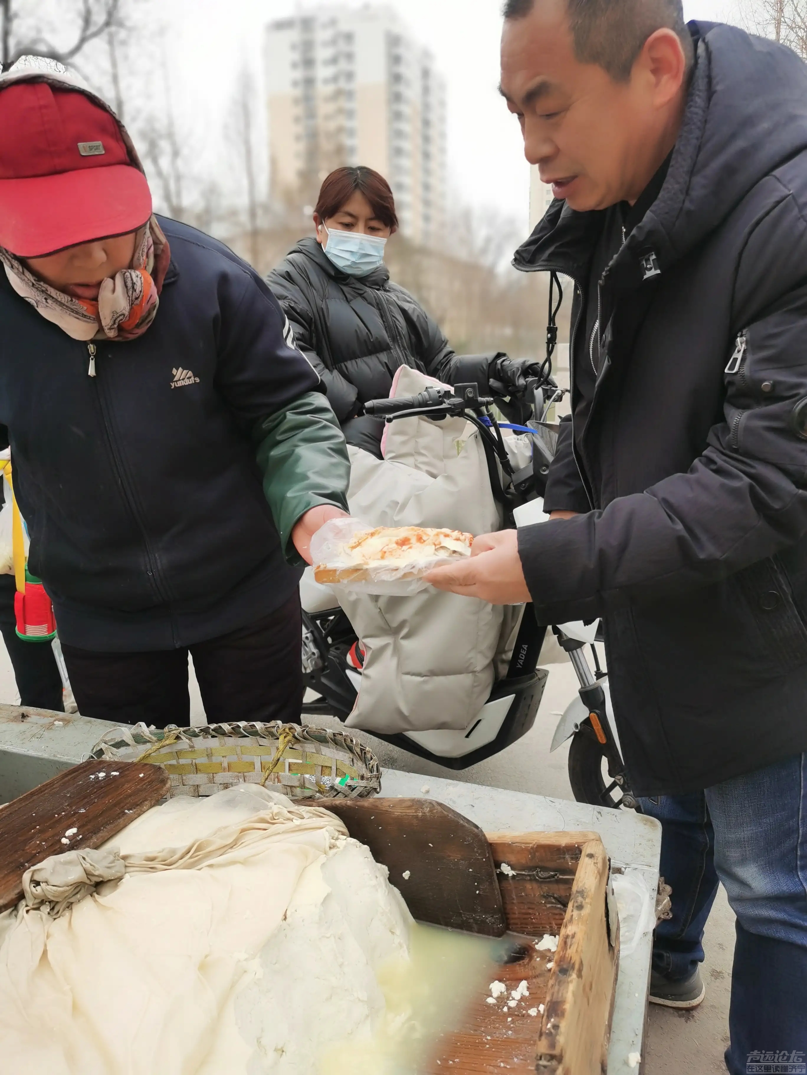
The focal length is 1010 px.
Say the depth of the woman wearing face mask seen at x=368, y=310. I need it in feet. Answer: 8.8 ft
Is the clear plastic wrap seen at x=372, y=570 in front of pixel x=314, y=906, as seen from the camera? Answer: No
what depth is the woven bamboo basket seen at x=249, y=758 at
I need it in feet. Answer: 4.6 ft
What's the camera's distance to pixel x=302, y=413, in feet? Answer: 5.2 ft
